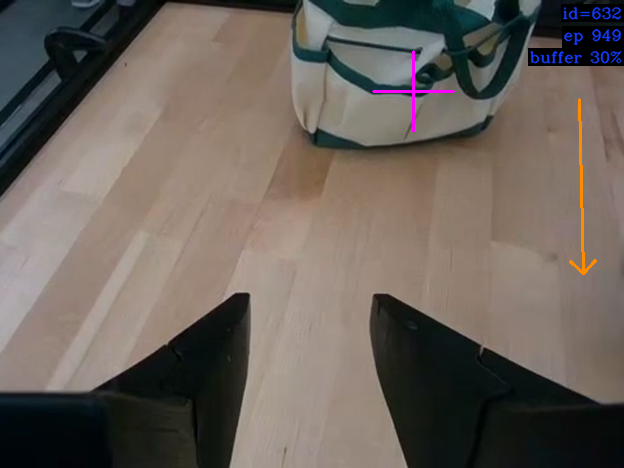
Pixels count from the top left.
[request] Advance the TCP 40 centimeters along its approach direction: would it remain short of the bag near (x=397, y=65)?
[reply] No.
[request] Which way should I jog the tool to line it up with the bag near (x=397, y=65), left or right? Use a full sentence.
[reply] Horizontally, the bag near (x=397, y=65) is offset from the gripper to the right.
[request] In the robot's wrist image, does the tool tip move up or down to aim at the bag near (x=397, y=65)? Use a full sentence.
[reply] In this camera frame, the fingers aim at the bag near (x=397, y=65) once they move up.
